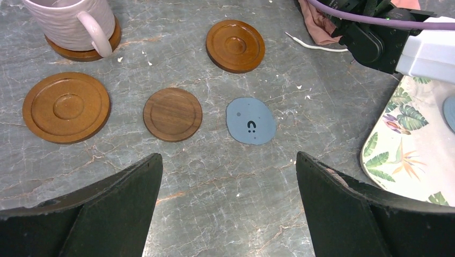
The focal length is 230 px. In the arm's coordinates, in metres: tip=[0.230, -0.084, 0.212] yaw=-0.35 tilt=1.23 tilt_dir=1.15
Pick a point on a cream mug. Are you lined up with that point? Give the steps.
Cream mug: pixel (76, 21)
Spot straight below the gripper: (203, 188)
Gap right in the image ~ -0.178 m
Gap up in the image ~ 0.203 m
Image right, in the arm's axes = (cos(yaw), sin(yaw)) = (cos(-0.35), sin(-0.35)) = (0.939, -0.343)
Image up, in the arm's axes = (-sin(yaw), cos(yaw)) = (0.343, 0.939)
Move = gap right * image right + gap up * image up = -0.178 * (0.939, -0.343) + 0.203 * (0.343, 0.939) = (-0.098, 0.252) m
New position = tip + move = (0.230, -0.084) + (-0.098, 0.252) = (0.132, 0.168) m
Distance to move = sqrt((-0.098)**2 + 0.252**2) = 0.270 m
Lined up (within 0.02 m)? 0.270 >= 0.02, so no
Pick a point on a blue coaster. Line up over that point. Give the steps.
Blue coaster: pixel (251, 125)
Spot straight below the gripper: (203, 188)
Gap right in the image ~ 0.077 m
Gap up in the image ~ 0.102 m
Image right, in the arm's axes = (cos(yaw), sin(yaw)) = (cos(-0.35), sin(-0.35)) = (0.939, -0.343)
Image up, in the arm's axes = (-sin(yaw), cos(yaw)) = (0.343, 0.939)
Move = gap right * image right + gap up * image up = 0.077 * (0.939, -0.343) + 0.102 * (0.343, 0.939) = (0.107, 0.069) m
New position = tip + move = (0.230, -0.084) + (0.107, 0.069) = (0.337, -0.015) m
Distance to move = sqrt(0.107**2 + 0.069**2) = 0.127 m
Lined up before the move (within 0.02 m)? 0.127 >= 0.02, so no
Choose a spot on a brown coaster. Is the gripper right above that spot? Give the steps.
Brown coaster: pixel (67, 103)
Spot straight below the gripper: (203, 188)
Gap right in the image ~ -0.201 m
Gap up in the image ~ 0.117 m
Image right, in the arm's axes = (cos(yaw), sin(yaw)) = (cos(-0.35), sin(-0.35)) = (0.939, -0.343)
Image up, in the arm's axes = (-sin(yaw), cos(yaw)) = (0.343, 0.939)
Move = gap right * image right + gap up * image up = -0.201 * (0.939, -0.343) + 0.117 * (0.343, 0.939) = (-0.149, 0.179) m
New position = tip + move = (0.230, -0.084) + (-0.149, 0.179) = (0.081, 0.095) m
Distance to move = sqrt((-0.149)**2 + 0.179**2) = 0.233 m
Lined up (within 0.02 m)? 0.233 >= 0.02, so no
